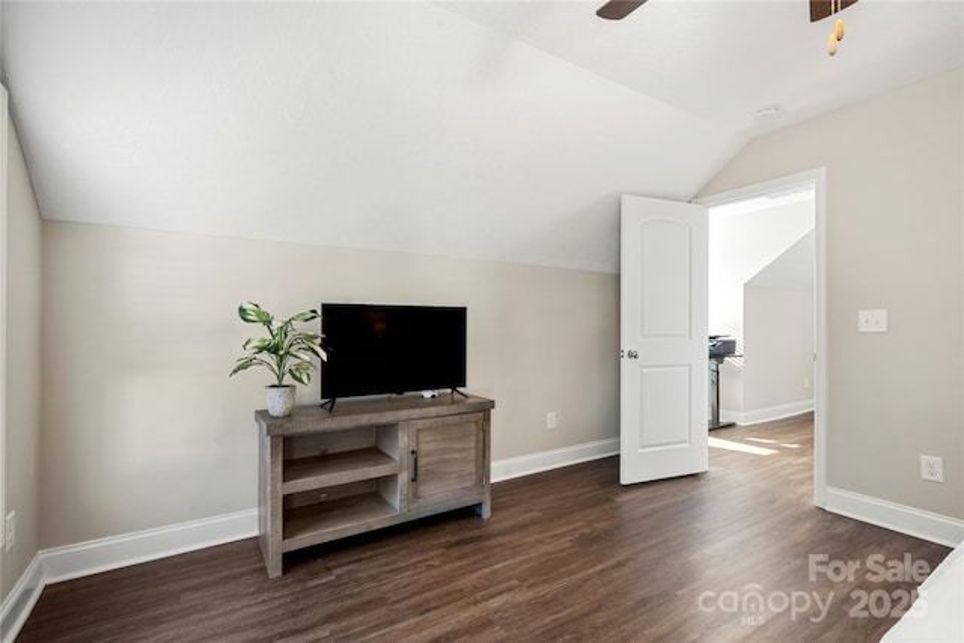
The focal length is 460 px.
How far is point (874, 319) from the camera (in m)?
2.616
